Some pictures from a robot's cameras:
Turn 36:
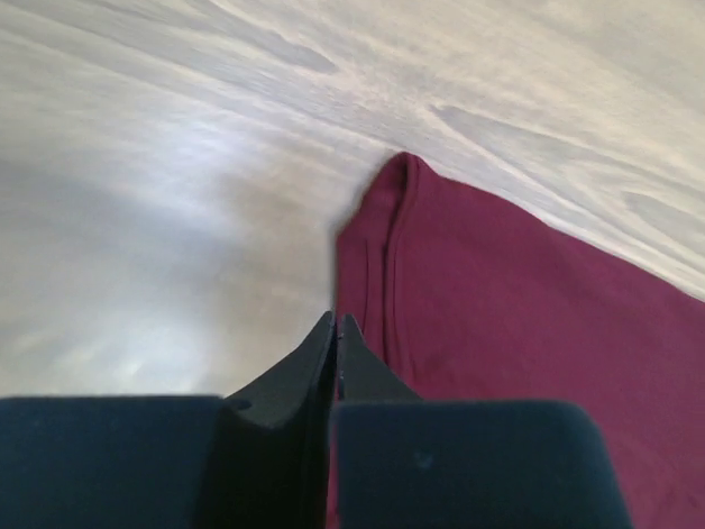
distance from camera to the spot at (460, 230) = 218 mm
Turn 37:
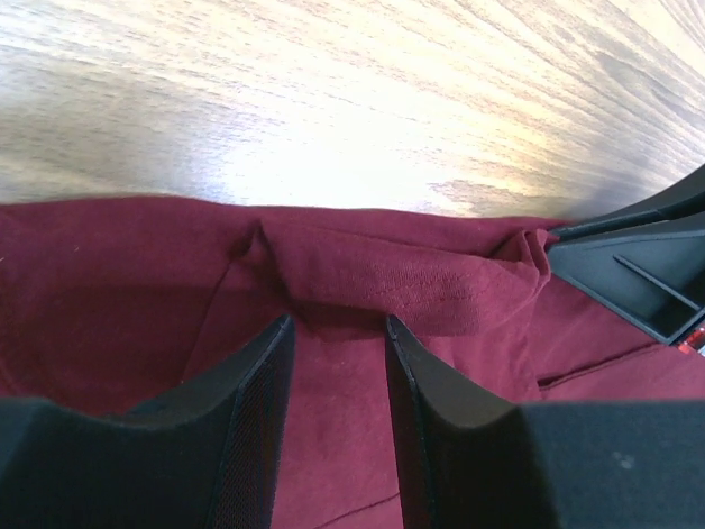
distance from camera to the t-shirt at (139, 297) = 129 mm
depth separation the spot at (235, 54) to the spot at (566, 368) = 143 mm
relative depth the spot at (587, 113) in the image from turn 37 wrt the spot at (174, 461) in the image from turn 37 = 197 mm
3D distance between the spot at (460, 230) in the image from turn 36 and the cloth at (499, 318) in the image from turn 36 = 53 mm
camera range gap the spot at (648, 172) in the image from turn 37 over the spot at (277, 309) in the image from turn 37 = 150 mm
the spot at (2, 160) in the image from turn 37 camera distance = 112 mm
